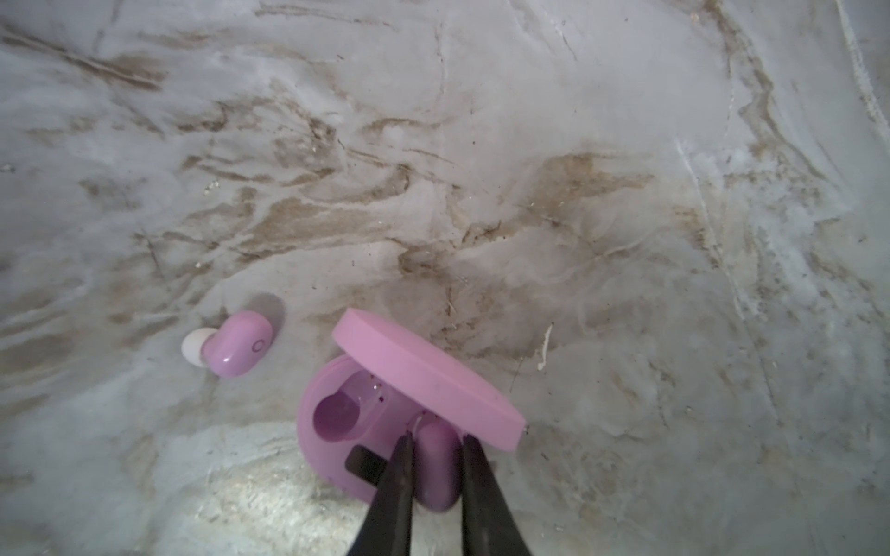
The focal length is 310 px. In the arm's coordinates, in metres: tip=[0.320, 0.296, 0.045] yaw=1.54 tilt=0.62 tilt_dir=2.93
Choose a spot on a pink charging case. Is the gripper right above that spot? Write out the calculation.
Pink charging case: at (412, 390)
Going straight down, the gripper lands at: (433, 453)
Gap right in the picture ≈ -0.008 m
Gap up in the picture ≈ 0.022 m
Picture right, in the arm's axes = (cos(yaw), sin(yaw)) = (cos(1.54), sin(1.54)) = (0.031, 1.000)
Picture up, in the arm's axes = (-sin(yaw), cos(yaw)) = (-1.000, 0.031)
Move = gap right × picture right + gap up × picture up = -0.008 × (0.031, 1.000) + 0.022 × (-1.000, 0.031) = (-0.022, -0.007) m
Target = tip + move = (0.320, 0.296) + (-0.022, -0.007) = (0.298, 0.289) m
Distance to move = √((-0.022)² + (-0.007)²) = 0.023 m
Lined up (within 0.02 m)? 0.023 ≥ 0.02, so no
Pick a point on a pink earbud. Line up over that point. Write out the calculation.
Pink earbud: at (230, 348)
Going straight down, the gripper lands at: (433, 453)
Gap right in the picture ≈ -0.064 m
Gap up in the picture ≈ 0.029 m
Picture right, in the arm's axes = (cos(yaw), sin(yaw)) = (cos(1.54), sin(1.54)) = (0.031, 1.000)
Picture up, in the arm's axes = (-sin(yaw), cos(yaw)) = (-1.000, 0.031)
Move = gap right × picture right + gap up × picture up = -0.064 × (0.031, 1.000) + 0.029 × (-1.000, 0.031) = (-0.031, -0.063) m
Target = tip + move = (0.320, 0.296) + (-0.031, -0.063) = (0.289, 0.233) m
Distance to move = √((-0.031)² + (-0.063)²) = 0.070 m
Lined up before moving (within 0.02 m)? 0.070 ≥ 0.02, so no
